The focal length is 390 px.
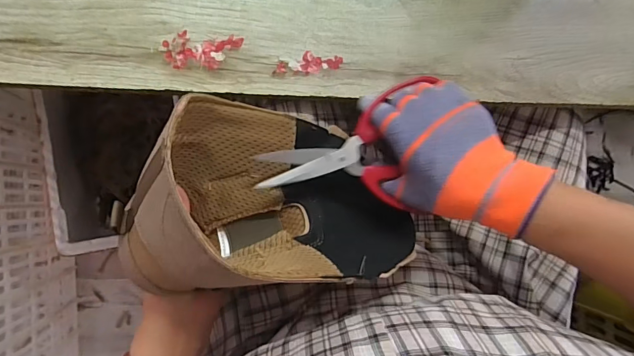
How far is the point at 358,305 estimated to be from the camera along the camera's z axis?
13.92 inches

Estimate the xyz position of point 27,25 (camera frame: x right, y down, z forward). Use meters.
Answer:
(-0.258, -0.135, 0.346)

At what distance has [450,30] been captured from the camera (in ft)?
1.324

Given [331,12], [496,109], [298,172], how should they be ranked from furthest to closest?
[496,109], [331,12], [298,172]

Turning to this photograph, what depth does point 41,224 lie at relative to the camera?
2.117ft

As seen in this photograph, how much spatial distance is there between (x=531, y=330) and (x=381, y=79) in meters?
0.245

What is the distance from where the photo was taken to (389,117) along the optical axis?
33.2 centimetres

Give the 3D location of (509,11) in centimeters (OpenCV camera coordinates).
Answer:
(19.8, -17.2, 41.2)

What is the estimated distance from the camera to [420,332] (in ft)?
0.778

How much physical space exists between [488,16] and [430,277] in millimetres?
273

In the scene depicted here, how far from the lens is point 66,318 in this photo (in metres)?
0.801

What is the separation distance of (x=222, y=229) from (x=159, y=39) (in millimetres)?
184

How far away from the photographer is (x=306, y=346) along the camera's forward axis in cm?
24.7

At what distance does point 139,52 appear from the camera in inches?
14.03

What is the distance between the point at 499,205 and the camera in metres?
0.311

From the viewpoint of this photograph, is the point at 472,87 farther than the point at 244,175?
Yes

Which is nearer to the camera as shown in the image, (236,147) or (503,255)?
(236,147)

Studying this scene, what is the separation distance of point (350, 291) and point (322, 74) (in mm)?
211

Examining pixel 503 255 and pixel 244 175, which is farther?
pixel 503 255

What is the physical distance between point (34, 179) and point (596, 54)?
2.668 ft

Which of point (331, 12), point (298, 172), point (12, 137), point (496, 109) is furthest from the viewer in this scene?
point (12, 137)

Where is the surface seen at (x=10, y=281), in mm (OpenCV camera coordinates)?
(-453, 153, 566)

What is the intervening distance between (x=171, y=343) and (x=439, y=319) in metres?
0.204
